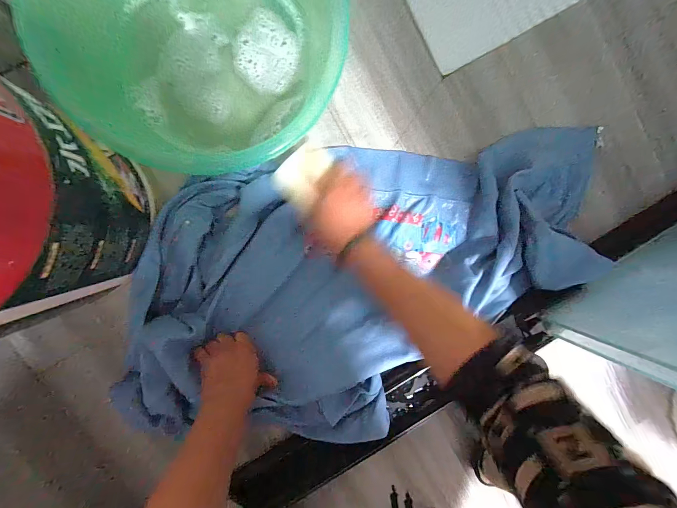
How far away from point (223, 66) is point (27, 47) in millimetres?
198

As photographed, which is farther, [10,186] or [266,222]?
[266,222]

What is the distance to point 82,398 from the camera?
1.542ft

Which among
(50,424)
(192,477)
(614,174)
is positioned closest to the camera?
(192,477)

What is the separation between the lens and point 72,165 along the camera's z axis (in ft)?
0.931

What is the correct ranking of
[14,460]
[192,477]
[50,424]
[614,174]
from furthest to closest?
[614,174] > [50,424] > [14,460] > [192,477]

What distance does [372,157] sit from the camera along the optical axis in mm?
478

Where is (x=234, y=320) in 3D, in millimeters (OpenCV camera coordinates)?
(-157, 100, 450)

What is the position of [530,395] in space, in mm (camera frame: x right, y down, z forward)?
(158, 116, 245)

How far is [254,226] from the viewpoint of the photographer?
44.2 centimetres

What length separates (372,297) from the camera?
0.384 meters

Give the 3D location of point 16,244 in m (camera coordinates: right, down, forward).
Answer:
(-0.239, -0.007, 0.222)

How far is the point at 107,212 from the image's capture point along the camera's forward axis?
0.330 metres

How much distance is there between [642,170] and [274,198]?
1.916ft

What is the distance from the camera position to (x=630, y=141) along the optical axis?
479 mm

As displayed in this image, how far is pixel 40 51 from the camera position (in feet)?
0.992

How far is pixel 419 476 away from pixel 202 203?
61.1 cm

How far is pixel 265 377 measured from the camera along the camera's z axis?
454mm

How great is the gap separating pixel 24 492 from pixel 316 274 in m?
0.458

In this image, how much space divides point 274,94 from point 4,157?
301mm

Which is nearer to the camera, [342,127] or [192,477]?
[192,477]

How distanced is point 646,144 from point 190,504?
763 mm

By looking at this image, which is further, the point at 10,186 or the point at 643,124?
the point at 643,124
